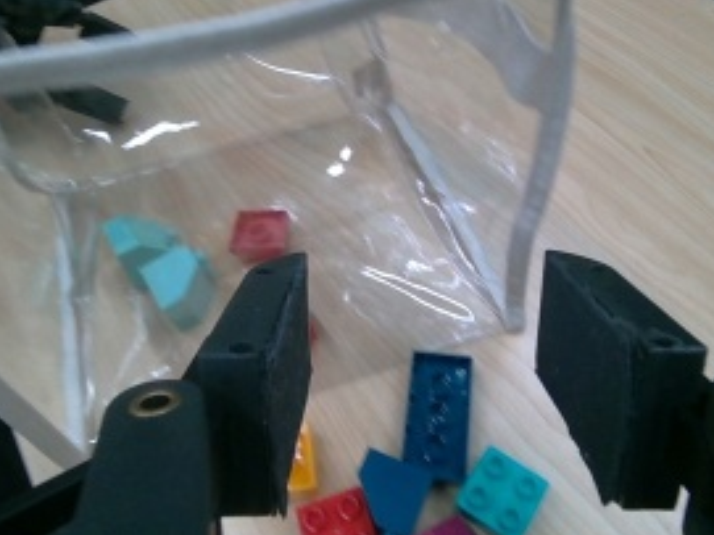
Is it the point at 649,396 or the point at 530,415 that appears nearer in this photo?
the point at 649,396

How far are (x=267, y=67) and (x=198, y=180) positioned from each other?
12.3 cm

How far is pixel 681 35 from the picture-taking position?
17.36 inches

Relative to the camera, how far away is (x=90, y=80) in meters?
0.145

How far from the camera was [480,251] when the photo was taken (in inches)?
13.43

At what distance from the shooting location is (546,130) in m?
0.206

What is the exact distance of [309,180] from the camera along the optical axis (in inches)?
15.24

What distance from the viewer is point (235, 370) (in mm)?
69

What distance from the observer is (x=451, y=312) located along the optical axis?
1.065ft

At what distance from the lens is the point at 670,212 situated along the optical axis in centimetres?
35.0

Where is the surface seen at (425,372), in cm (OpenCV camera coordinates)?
(3.6, 5.4, 29.7)

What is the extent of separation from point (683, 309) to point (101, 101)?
0.406 metres

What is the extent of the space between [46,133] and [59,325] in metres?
0.174

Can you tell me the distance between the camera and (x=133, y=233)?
0.335 m

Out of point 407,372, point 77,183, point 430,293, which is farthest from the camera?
point 77,183

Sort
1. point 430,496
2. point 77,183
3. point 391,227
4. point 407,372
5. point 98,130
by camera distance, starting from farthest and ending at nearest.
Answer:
point 98,130 → point 77,183 → point 391,227 → point 407,372 → point 430,496

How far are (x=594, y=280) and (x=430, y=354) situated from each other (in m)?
0.217

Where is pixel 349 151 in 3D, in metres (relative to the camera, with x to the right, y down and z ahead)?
(-0.005, -0.081, 0.398)

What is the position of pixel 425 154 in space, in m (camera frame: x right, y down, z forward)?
(0.047, -0.078, 0.390)

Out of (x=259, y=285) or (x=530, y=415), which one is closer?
(x=259, y=285)

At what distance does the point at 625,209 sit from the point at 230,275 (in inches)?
9.83

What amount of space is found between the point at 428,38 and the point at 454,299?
24.5cm

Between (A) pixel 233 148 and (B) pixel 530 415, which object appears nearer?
(B) pixel 530 415
